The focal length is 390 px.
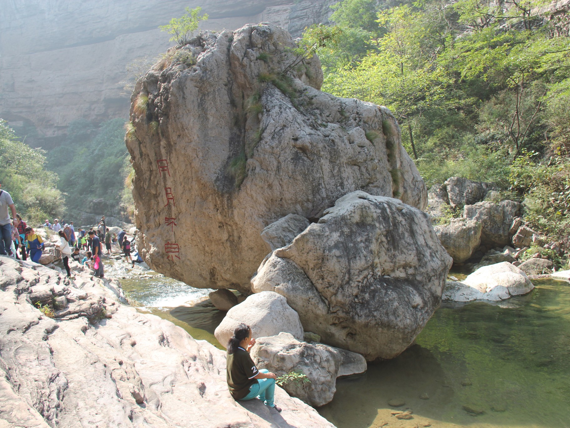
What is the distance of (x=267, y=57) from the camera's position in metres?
9.47

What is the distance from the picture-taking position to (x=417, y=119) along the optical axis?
24.1 meters

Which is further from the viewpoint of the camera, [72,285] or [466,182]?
[466,182]

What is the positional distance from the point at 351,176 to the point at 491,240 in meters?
10.1

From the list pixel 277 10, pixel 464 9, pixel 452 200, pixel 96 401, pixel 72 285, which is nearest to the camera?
pixel 96 401

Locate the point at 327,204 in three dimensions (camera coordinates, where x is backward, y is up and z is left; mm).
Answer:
(-8063, 191, -867)

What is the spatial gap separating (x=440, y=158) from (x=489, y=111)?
3905 millimetres

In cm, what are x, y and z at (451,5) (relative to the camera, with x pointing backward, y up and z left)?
(-2720, 1421, -1134)

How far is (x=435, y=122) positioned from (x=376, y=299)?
20298 mm

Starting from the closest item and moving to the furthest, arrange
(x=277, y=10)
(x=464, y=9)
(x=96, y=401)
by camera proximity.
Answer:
(x=96, y=401)
(x=464, y=9)
(x=277, y=10)

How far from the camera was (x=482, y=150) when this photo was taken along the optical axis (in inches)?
814

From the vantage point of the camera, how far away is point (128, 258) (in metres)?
18.3

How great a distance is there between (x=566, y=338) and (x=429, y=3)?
96.7 feet

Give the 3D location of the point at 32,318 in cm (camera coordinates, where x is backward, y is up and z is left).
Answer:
(-461, -124, 300)

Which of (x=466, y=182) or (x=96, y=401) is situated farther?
(x=466, y=182)

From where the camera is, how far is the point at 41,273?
6955 millimetres

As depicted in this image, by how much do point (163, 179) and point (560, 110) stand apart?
57.2 feet

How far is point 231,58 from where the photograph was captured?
9.41 meters

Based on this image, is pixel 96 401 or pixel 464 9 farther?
pixel 464 9

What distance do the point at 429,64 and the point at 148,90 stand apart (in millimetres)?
19505

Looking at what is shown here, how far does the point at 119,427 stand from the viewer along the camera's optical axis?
10.2ft

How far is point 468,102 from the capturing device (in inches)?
915

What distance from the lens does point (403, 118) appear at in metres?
23.8
